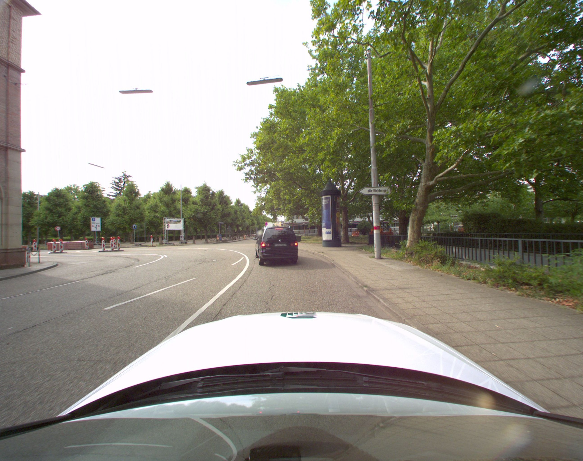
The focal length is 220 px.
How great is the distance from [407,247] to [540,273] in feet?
15.6

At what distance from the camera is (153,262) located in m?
12.1

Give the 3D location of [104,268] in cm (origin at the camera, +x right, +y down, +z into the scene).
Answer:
(-922, 189, 1054)

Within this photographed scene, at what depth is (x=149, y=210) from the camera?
4305 cm

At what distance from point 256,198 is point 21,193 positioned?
91.7ft

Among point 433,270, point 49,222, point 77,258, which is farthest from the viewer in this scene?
point 49,222

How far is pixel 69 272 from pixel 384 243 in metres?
17.0

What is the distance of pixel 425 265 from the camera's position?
7.44 m

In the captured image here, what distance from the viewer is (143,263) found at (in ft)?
39.6

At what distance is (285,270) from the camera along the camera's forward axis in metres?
8.34

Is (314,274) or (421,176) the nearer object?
(314,274)

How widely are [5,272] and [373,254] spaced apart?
1723cm

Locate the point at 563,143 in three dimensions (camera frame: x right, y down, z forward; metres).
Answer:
(5.67, -1.78, 4.62)

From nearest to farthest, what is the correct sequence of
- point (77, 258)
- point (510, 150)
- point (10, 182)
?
1. point (510, 150)
2. point (10, 182)
3. point (77, 258)

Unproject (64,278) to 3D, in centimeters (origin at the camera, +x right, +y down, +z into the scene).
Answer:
(-888, 185, 837)

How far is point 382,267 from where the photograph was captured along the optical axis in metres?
7.56

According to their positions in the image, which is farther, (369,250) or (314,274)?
(369,250)

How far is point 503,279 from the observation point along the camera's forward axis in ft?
15.2

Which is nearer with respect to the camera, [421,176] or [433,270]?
[433,270]

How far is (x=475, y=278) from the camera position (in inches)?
209

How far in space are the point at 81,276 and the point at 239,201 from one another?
48994 mm

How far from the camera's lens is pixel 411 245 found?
9.13 meters

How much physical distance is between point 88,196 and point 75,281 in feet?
140
